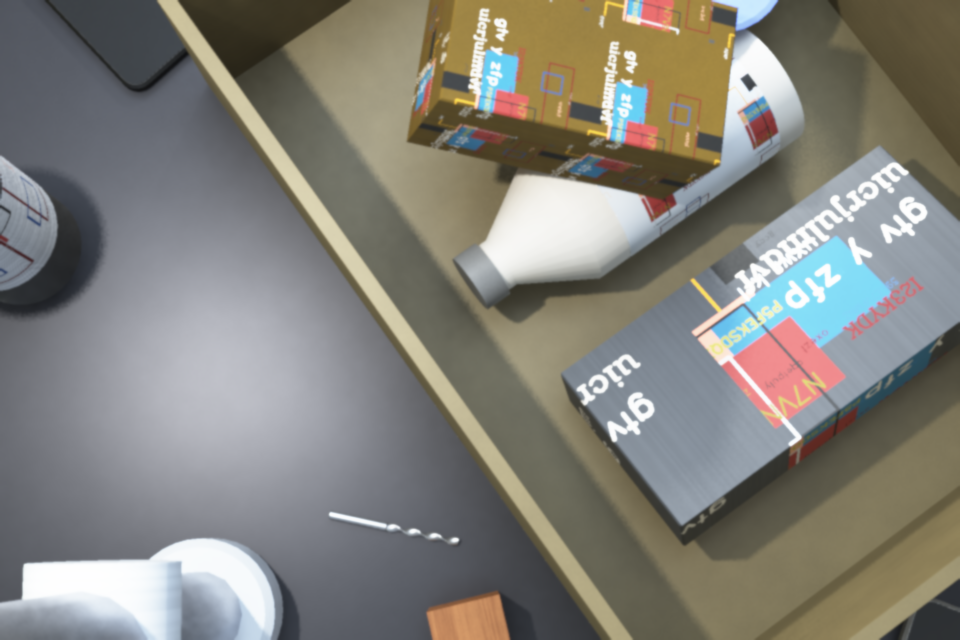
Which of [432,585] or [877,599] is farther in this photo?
[432,585]

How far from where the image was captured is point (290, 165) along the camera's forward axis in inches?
22.03

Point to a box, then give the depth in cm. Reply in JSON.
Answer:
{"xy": [777, 344], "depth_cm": 61.5}

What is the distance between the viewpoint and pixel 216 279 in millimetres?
674

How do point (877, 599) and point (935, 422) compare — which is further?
point (935, 422)

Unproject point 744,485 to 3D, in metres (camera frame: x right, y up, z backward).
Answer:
(0.121, -0.076, -0.600)

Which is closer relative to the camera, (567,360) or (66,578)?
(66,578)

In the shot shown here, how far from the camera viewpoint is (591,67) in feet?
1.785

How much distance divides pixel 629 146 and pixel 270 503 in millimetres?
259

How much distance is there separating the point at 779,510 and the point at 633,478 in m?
0.082

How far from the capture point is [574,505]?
65.4cm

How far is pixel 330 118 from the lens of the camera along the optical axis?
684 mm

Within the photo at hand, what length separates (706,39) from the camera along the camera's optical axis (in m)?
0.560

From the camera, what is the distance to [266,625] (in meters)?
0.614

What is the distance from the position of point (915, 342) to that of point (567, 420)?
17.1 cm

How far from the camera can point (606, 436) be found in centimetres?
62.0

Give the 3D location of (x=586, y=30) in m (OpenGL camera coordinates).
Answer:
(0.044, 0.121, -0.546)

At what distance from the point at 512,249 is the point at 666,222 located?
76 mm
